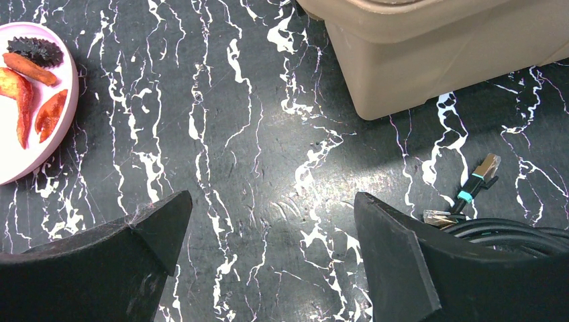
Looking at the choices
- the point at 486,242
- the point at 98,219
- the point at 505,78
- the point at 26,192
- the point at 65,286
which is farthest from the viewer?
the point at 26,192

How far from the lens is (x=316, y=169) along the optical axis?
0.263m

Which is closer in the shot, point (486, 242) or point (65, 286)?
point (65, 286)

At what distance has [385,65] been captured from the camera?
0.161 m

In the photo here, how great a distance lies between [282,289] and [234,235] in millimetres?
63

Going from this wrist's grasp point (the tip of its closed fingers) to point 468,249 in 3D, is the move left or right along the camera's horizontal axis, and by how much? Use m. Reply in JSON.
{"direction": "right", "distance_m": 0.054}

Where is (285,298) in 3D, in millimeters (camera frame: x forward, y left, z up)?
(246, 0, -114)

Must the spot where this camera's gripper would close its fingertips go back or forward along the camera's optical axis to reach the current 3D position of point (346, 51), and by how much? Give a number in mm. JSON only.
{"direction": "forward", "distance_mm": 43}

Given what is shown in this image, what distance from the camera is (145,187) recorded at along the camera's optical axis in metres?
0.294

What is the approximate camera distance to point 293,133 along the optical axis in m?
0.274

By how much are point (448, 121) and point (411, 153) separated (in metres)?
0.043

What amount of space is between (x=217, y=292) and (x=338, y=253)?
11.3cm

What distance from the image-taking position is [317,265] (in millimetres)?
246

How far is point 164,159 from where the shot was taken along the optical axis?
0.972 ft

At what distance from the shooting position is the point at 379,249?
0.359 ft

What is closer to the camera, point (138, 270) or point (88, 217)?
point (138, 270)

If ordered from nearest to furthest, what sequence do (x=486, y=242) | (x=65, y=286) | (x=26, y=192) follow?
(x=65, y=286)
(x=486, y=242)
(x=26, y=192)

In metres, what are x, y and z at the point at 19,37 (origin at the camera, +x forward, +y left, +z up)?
(0.344, 0.317, 0.150)

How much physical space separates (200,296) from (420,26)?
10.30 inches

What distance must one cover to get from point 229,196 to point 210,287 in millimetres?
83

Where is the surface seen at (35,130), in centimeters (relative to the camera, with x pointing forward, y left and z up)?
(31.0, 26.9, 3.6)

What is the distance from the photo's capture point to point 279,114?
11.08 inches

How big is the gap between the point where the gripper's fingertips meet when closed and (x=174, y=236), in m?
0.049

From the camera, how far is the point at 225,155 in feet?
0.932

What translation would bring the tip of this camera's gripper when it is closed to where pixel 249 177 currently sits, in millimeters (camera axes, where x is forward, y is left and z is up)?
(125, 25, 5)

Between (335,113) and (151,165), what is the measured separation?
0.633 feet
